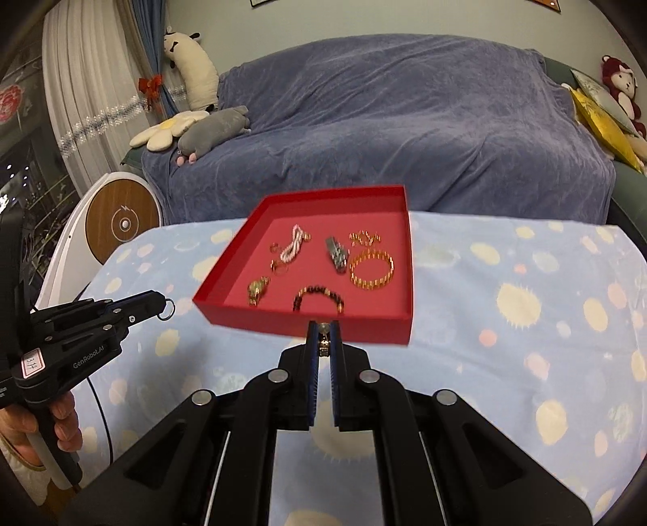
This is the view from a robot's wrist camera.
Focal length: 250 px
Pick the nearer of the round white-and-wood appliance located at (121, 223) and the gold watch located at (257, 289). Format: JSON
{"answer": "gold watch"}
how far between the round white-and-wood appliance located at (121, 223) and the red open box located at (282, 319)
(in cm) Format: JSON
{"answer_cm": 115.0}
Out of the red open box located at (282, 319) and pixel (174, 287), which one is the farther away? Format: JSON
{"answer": "pixel (174, 287)"}
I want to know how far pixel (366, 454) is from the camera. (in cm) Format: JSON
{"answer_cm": 15.5}
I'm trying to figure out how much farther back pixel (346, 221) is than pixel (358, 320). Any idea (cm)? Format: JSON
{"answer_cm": 18.9}
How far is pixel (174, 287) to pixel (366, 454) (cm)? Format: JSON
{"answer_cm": 37.0}
